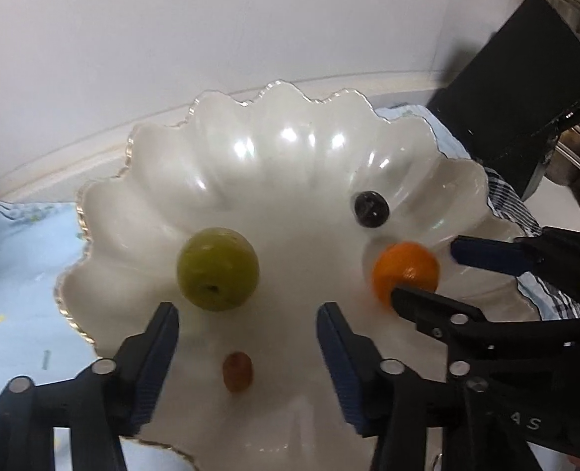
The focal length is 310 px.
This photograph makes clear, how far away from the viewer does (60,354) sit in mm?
152

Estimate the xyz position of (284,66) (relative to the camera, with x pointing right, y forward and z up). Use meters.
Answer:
(-0.001, 0.243, 0.150)

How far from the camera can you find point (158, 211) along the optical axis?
196 mm

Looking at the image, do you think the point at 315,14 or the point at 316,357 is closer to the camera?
the point at 316,357

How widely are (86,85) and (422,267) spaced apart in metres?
0.26

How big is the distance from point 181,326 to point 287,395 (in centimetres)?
7.3

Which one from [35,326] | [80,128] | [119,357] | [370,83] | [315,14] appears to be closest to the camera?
[119,357]

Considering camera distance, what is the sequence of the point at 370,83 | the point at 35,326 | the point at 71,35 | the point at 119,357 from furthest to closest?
the point at 370,83
the point at 35,326
the point at 71,35
the point at 119,357

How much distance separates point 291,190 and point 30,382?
219 mm

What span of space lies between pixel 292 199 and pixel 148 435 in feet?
0.63

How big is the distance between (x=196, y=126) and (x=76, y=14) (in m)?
0.13

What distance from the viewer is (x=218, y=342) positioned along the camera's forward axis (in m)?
0.17

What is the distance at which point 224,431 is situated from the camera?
0.393 feet

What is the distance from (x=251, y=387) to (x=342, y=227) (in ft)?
0.44

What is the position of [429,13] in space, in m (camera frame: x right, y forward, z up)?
(0.171, 0.255, 0.249)

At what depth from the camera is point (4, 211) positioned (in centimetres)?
16.8

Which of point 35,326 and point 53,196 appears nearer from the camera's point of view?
point 35,326

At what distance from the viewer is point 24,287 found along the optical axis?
0.17 metres

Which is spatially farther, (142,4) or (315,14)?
(315,14)

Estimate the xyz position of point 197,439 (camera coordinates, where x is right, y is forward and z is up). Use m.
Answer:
(-0.036, 0.105, -0.088)

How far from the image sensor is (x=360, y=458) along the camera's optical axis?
11.6cm

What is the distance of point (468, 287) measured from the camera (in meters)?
0.18

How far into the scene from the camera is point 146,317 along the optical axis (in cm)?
15.5
